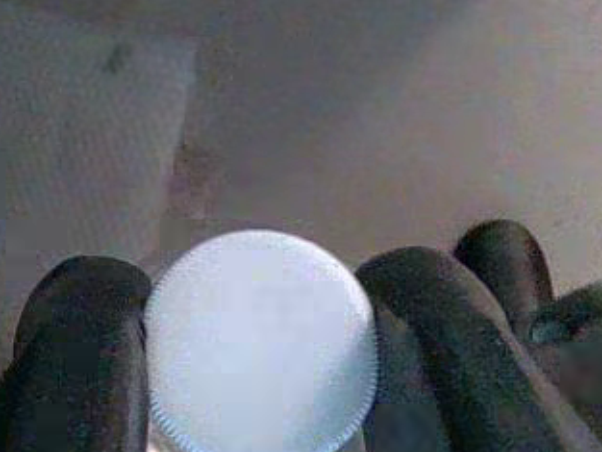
less depth (the white ribbed cap at (260, 354) vs the surface at (197, 49)): the white ribbed cap at (260, 354)
depth to the surface at (139, 43): 623 millimetres
the surface at (187, 345) depth estimate: 87 millimetres
3D distance between the white ribbed cap at (260, 354) and the surface at (158, 220): 555 millimetres
sensor-to-surface at (47, 291) distance: 94 millimetres
Euclidean distance the surface at (139, 43) to the surface at (47, 291): 560 millimetres
